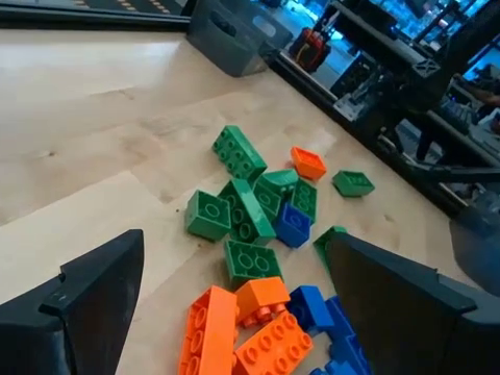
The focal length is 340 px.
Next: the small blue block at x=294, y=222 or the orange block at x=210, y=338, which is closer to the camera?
orange block

